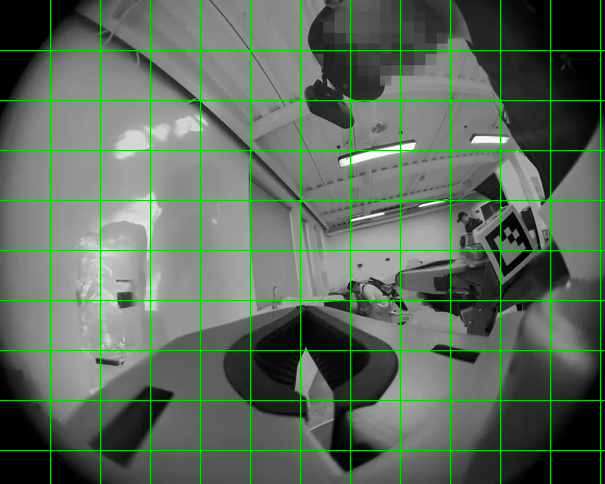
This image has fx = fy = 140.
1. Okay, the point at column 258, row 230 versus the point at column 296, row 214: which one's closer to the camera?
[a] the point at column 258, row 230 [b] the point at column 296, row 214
[a]
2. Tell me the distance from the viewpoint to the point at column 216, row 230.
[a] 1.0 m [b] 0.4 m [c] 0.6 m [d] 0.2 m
[a]
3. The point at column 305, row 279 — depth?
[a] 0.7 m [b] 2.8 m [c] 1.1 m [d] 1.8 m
[b]
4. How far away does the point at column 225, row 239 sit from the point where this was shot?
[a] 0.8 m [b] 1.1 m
[b]
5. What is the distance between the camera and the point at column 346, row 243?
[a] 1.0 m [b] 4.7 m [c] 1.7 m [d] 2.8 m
[b]
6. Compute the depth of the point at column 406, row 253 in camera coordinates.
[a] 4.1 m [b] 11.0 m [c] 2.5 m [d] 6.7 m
[a]
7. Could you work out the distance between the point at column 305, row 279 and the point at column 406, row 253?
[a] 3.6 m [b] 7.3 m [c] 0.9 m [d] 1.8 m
[a]
